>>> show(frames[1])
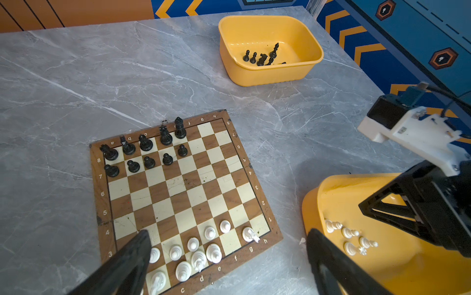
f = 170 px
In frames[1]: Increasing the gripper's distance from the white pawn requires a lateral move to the left.
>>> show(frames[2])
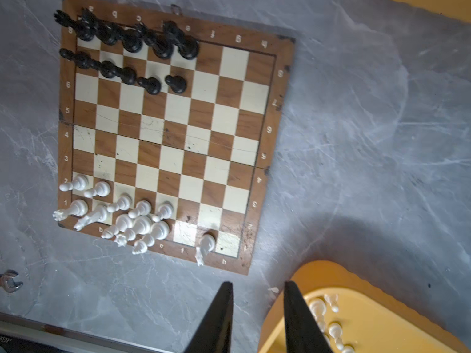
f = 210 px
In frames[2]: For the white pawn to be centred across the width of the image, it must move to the right.
